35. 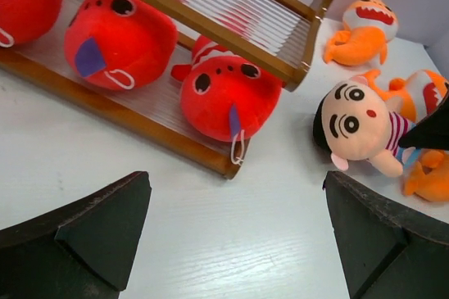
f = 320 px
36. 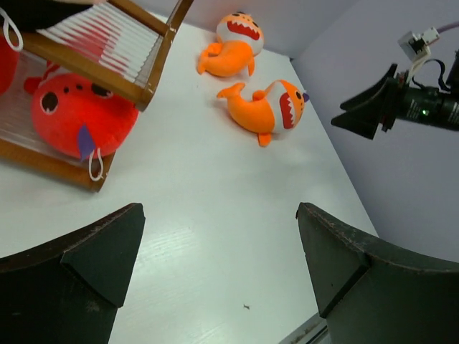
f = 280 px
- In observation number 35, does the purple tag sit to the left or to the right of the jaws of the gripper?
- left
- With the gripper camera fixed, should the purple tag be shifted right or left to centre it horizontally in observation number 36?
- right
